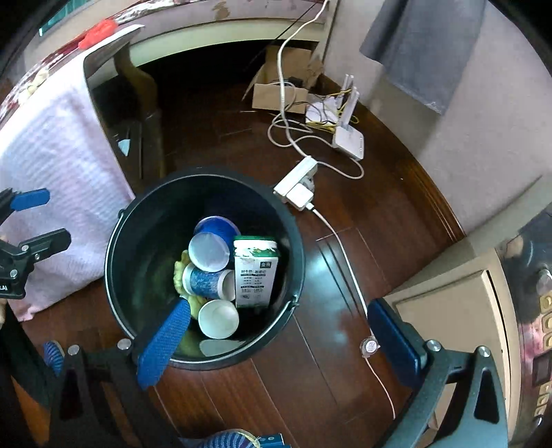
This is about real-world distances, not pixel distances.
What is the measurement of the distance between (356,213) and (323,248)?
14.8 cm

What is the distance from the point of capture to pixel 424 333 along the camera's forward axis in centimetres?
31.4

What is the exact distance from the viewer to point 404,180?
0.626 metres

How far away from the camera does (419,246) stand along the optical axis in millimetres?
531

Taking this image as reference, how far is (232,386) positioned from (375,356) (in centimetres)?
32.7

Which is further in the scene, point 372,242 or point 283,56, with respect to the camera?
point 283,56

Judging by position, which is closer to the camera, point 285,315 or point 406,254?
point 285,315

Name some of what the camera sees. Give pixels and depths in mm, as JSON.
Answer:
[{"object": "dark round trash bucket", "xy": [120, 241], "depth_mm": 220}, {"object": "router", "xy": [348, 137], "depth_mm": 622}, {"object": "cardboard box", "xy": [276, 92], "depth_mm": 630}, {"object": "power strip", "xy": [298, 184], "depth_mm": 497}, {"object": "beige cabinet", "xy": [448, 310], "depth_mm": 246}]

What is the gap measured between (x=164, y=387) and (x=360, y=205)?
0.679 m

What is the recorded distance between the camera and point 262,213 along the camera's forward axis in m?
0.278

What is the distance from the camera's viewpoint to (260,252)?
0.838ft

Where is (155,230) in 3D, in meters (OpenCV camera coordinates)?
(-0.189, -0.011, 0.290)

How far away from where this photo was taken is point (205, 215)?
0.340m

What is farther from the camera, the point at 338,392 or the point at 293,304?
the point at 338,392

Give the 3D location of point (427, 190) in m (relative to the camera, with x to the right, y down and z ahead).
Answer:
(0.503, -0.158, 0.571)

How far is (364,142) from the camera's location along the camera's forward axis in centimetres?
68.6

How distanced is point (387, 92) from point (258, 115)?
487 millimetres

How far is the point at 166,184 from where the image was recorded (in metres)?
0.250
